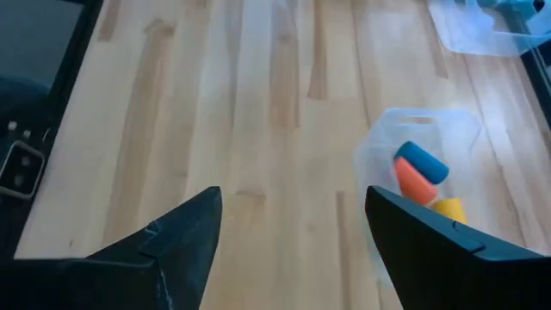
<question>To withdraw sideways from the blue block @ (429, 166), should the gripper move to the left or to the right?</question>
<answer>left</answer>
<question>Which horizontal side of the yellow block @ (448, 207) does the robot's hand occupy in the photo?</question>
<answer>left</answer>
